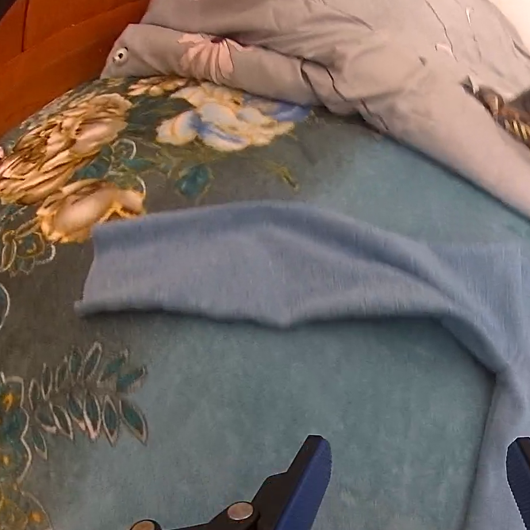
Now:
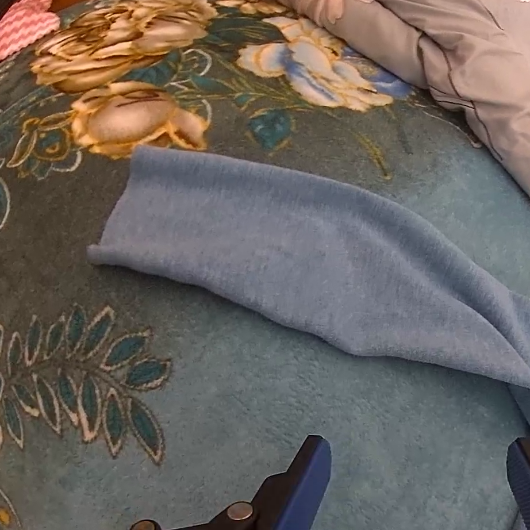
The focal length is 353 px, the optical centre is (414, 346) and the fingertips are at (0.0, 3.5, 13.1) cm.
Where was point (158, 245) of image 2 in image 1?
[123, 289]
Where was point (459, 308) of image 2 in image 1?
[370, 270]
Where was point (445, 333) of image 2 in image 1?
[358, 291]
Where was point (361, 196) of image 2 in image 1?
[269, 208]
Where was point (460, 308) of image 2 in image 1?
[370, 269]
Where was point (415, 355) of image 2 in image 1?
[334, 314]
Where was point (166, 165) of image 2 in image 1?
[118, 233]
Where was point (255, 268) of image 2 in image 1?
[194, 283]
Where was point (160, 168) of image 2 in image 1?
[114, 237]
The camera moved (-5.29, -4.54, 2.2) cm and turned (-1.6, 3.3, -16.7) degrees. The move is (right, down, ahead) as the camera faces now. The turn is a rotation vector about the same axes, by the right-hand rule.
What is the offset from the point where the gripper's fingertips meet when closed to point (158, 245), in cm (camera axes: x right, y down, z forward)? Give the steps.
Same point in image 1: (123, 289)
Lens distortion: too large to triangulate
Depth by eye ~ 12.8 cm
Right of the camera ~ -12.0 cm
Down from the camera ~ -4.7 cm
From the fingertips = (right, down, depth) - fingertips = (-12.0, -4.7, 12.8) - (0.0, 3.5, 13.1) = (-12.0, -8.2, -0.3) cm
Between the fingers? no
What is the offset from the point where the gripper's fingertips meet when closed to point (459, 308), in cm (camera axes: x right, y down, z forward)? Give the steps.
Same point in image 1: (370, 270)
Lens distortion: small
Corrected for the turn = (370, 270) rotated by (1.6, -3.3, 16.7) degrees = (375, 247)
Parallax in x = 375 - 459 = -84 px
Pixels from centre = 375 - 414 = -39 px
Depth = (focal length * move right - pixels from centre * move ahead) / parallax = (353 * (-5.29) - (-39) * 2.2) / (-84) = (-1867.37 - (-85.8)) / (-84) = -1781.57 / (-84) = 21.2 cm
Right of the camera = (x - centre x) * depth / focal length = (459 - 414) * 21.2 / 353 = 2.7 cm
Down from the camera = (y - centre y) * depth / focal length = (308 - 346) * 21.2 / 353 = -2.3 cm
From the fingertips = (right, down, depth) - fingertips = (2.7, -2.3, 21.2) - (0.0, 3.5, 13.1) = (2.7, -5.8, 8.1) cm
Between the fingers? no
